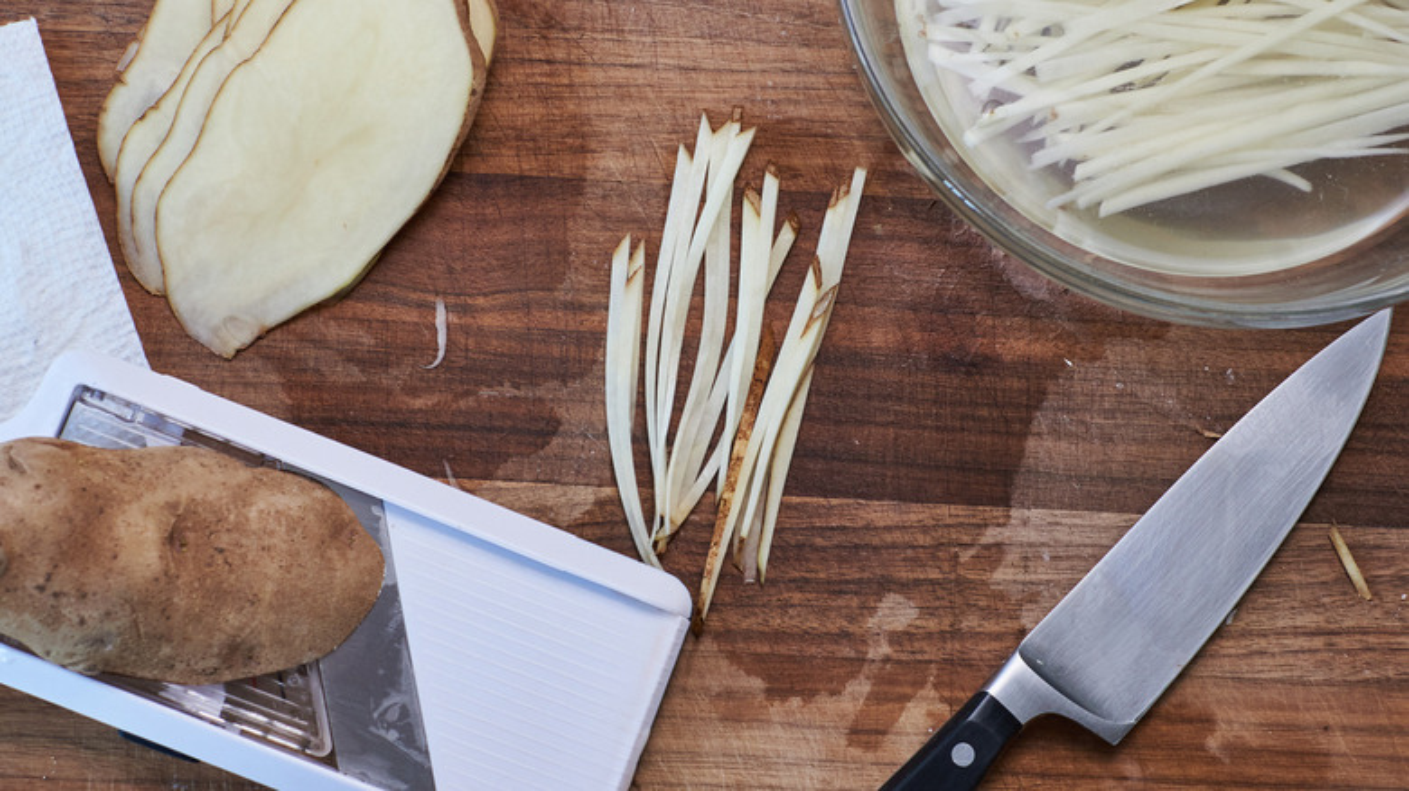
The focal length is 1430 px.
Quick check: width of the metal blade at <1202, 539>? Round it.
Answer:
4 cm
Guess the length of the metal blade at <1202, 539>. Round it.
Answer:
18 cm
